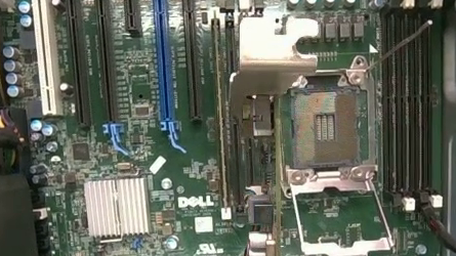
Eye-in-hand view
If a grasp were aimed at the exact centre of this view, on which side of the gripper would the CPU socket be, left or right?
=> right
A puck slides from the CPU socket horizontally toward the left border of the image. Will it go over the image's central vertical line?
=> yes
